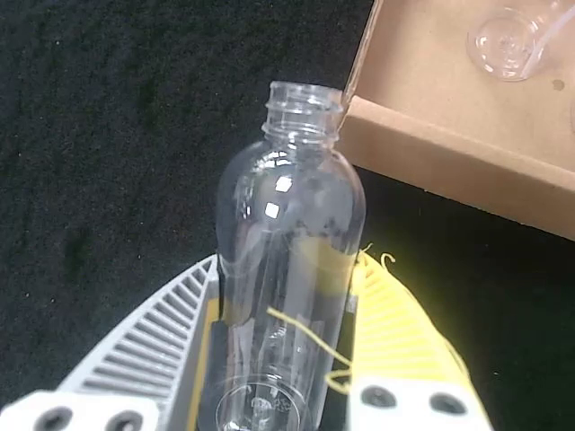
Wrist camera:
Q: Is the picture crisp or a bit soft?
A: A bit soft
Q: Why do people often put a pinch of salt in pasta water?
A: It seasons the pasta as it cooks.
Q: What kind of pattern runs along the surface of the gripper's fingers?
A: Parallel ridges
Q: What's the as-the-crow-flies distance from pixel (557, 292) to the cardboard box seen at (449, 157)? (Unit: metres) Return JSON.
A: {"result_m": 0.091}
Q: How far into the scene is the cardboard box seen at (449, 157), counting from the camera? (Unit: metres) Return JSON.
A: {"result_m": 0.155}
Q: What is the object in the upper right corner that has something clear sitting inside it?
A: An open cardboard box
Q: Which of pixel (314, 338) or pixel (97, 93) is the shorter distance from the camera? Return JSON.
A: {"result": "pixel (314, 338)"}
